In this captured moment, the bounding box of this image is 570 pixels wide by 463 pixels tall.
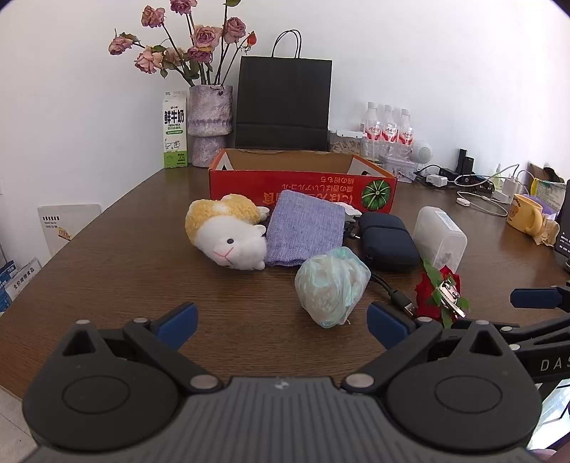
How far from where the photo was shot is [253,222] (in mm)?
348

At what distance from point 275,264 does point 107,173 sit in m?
0.873

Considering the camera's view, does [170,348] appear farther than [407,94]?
No

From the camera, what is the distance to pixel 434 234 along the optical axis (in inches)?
11.55

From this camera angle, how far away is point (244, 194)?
425 millimetres

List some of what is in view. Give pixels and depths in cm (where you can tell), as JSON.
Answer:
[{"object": "pale green crumpled bag", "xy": [331, 285], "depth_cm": 20.6}, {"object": "clear plastic tub", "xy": [440, 236]}, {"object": "dark blue case", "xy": [388, 240], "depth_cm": 31.5}, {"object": "milk carton", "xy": [175, 129], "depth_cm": 68.2}, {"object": "black paper bag", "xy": [283, 103], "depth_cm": 65.7}, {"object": "plush toy", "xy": [228, 232], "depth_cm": 27.4}]

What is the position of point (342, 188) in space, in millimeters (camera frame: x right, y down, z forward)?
(101, -84, 437)

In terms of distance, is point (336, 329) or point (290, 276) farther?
point (290, 276)

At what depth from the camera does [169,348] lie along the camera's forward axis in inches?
2.89

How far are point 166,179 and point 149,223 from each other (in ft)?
0.909

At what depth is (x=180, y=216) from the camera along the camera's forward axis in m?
0.416

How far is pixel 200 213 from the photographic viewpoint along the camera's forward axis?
29.6 centimetres

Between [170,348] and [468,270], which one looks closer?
[170,348]

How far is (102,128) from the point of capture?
73.9 cm

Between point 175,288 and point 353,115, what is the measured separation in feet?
2.515

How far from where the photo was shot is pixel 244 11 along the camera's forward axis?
59.8cm

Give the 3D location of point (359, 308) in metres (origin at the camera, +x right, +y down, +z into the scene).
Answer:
(0.075, 0.068, 0.247)

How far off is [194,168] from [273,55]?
42.9 cm
